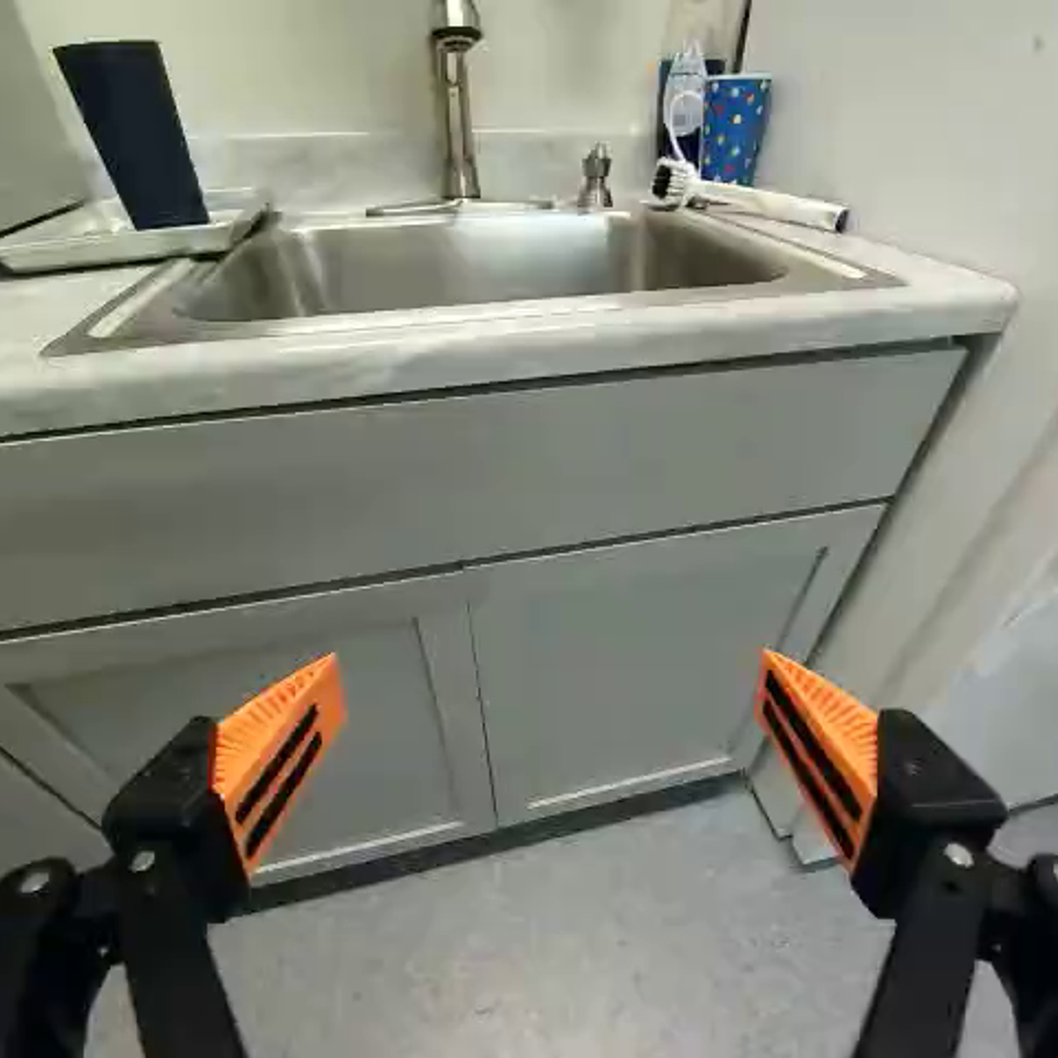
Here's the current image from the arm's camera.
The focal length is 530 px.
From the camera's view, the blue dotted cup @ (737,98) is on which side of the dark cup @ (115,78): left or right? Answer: right
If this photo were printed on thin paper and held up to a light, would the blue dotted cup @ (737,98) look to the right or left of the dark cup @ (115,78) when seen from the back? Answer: left
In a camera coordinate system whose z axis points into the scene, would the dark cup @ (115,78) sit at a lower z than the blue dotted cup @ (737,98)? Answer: yes
